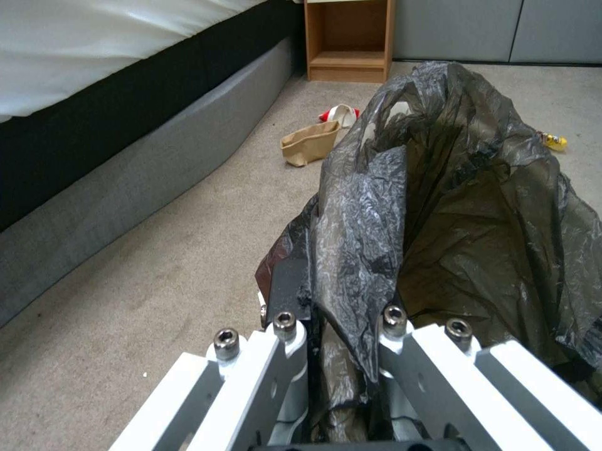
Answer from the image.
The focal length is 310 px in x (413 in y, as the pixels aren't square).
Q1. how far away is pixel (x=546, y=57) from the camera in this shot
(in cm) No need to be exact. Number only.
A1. 134

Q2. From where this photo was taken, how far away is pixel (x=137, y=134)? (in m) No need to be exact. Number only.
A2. 0.75

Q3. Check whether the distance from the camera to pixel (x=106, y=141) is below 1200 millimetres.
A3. Yep.

